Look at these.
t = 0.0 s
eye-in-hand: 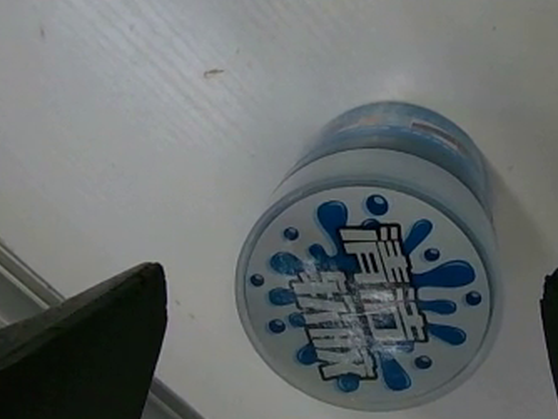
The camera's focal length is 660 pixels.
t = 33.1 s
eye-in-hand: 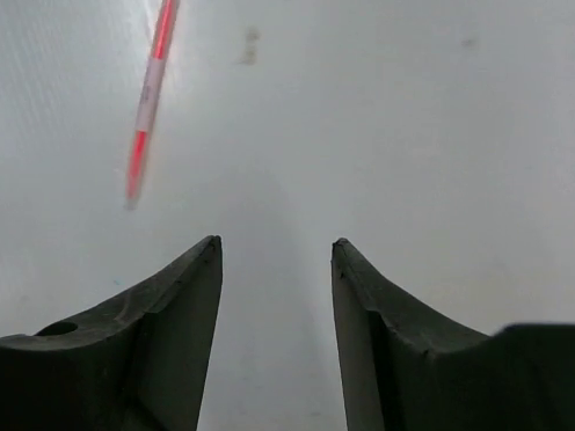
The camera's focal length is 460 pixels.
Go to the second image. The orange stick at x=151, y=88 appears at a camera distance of 30.1 cm.
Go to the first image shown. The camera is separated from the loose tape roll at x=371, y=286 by 15.0 cm.
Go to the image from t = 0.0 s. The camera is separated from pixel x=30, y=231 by 25.6 cm.
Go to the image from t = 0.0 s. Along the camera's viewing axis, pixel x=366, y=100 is 20.5 cm out.
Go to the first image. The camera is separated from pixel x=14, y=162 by 24.6 cm.
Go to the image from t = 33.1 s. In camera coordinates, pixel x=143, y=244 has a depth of 31.9 cm.
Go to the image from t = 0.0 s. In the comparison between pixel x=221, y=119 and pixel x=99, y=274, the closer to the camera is pixel x=221, y=119.
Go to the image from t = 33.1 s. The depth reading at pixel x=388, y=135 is 33.9 cm.
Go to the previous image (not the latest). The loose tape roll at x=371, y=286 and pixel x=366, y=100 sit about 7.5 cm from each other.
